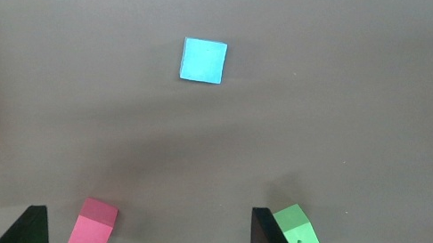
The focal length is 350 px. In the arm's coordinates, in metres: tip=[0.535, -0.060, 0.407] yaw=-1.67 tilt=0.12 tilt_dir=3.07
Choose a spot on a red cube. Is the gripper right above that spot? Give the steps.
Red cube: at (93, 227)
Where the gripper would land: (165, 71)
Error right in the image ≈ -0.123 m
Error up in the image ≈ -0.242 m
Image right, in the arm's axes = (cos(yaw), sin(yaw)) = (cos(-1.67), sin(-1.67)) = (-0.099, -0.995)
Image up, in the arm's axes = (-sin(yaw), cos(yaw)) = (0.995, -0.099)
Move = error right × image right + error up × image up = -0.123 × (-0.099, -0.995) + (-0.242) × (0.995, -0.099) = (-0.229, 0.146) m
Goal = tip + move = (0.535, -0.060) + (-0.229, 0.146) = (0.306, 0.086) m
Length of the move = √((-0.229)² + 0.146²) = 0.272 m
Lined up (within 0.02 m)? 0.272 ≥ 0.02, so no
